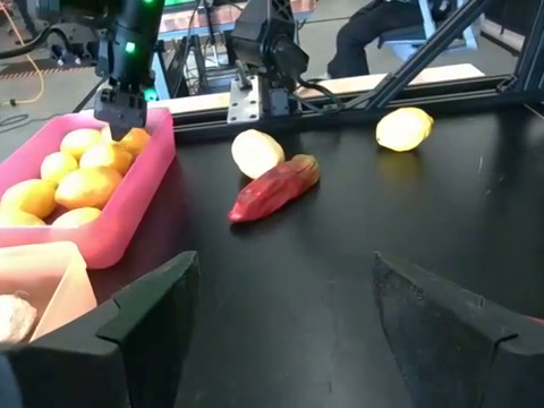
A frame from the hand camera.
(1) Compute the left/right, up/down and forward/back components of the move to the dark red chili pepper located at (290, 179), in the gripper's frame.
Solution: Right: 0.027 metres, down: 0.056 metres and forward: 0.300 metres
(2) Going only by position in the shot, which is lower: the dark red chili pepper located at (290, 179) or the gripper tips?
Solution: The gripper tips
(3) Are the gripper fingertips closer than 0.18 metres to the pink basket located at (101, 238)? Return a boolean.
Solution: False
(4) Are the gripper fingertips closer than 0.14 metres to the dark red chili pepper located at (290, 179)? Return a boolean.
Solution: False
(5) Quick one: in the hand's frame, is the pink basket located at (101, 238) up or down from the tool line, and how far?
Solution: Down: 0.093 metres
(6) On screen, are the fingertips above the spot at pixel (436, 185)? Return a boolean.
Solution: False
